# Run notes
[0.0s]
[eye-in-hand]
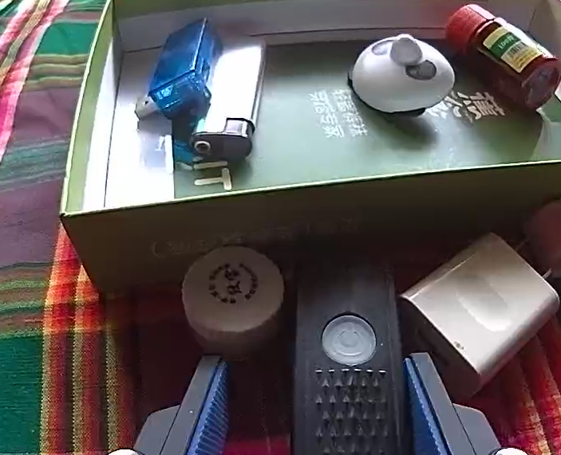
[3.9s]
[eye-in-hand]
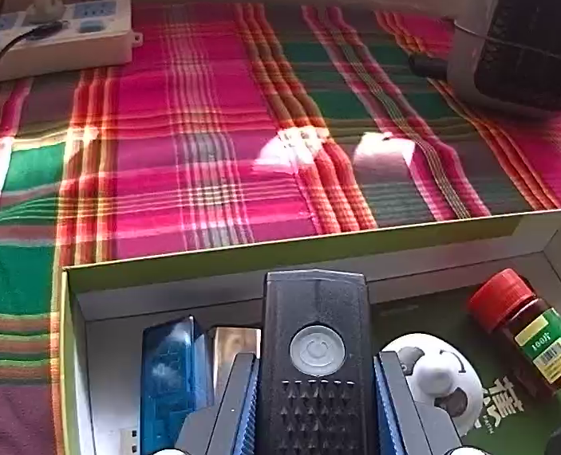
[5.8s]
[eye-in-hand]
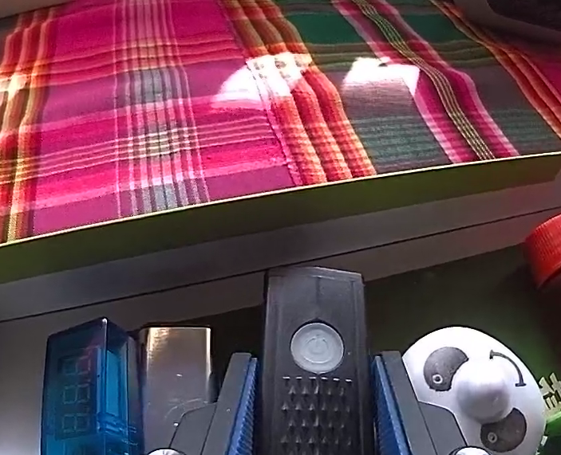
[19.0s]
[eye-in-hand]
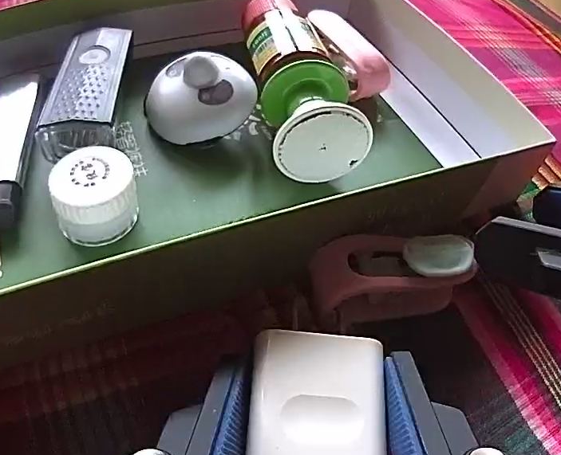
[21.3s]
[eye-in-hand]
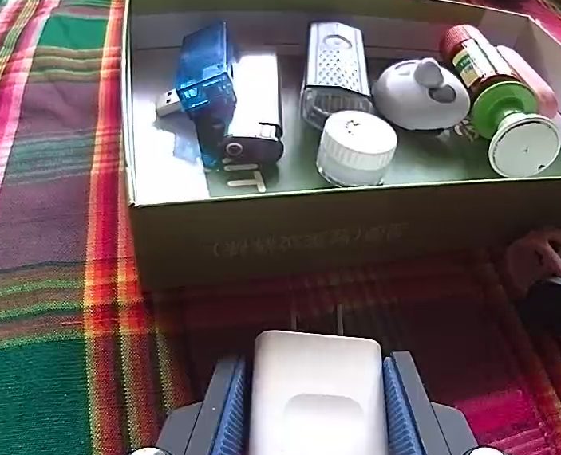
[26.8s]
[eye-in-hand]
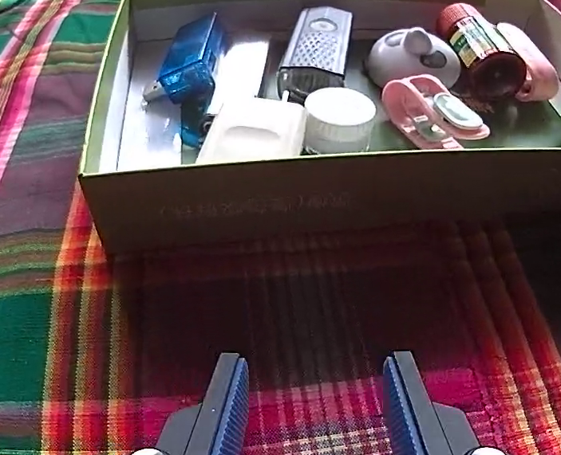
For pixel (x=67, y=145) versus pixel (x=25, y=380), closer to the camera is pixel (x=25, y=380).
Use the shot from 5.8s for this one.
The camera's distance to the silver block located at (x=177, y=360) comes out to 13 centimeters.
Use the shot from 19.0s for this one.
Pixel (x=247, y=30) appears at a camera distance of 20 centimeters.
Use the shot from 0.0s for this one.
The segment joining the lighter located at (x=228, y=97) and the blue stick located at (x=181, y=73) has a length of 2 centimeters.
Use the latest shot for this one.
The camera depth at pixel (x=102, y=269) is 15 centimeters.
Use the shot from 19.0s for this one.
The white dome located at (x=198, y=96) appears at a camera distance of 17 centimeters.
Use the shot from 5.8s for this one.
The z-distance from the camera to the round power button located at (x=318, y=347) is 12 centimeters.
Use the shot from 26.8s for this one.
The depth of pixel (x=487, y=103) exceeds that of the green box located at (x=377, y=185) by 7 centimeters.
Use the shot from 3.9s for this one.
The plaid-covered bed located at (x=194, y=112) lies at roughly 30 centimeters from the camera.
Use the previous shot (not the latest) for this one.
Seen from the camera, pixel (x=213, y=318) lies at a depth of 14 centimeters.
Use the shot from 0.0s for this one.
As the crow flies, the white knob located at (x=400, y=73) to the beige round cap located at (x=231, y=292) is 12 centimeters.
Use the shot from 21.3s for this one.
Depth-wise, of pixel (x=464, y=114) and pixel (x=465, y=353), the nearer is pixel (x=465, y=353).
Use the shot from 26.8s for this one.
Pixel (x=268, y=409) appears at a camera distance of 13 centimeters.
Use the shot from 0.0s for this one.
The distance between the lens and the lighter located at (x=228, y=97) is 19 centimeters.
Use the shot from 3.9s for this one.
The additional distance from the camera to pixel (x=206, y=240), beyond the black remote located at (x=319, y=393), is 13 centimeters.
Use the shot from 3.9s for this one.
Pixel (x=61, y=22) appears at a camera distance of 32 centimeters.
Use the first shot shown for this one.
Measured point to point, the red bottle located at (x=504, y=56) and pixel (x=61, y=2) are 28 centimeters apart.
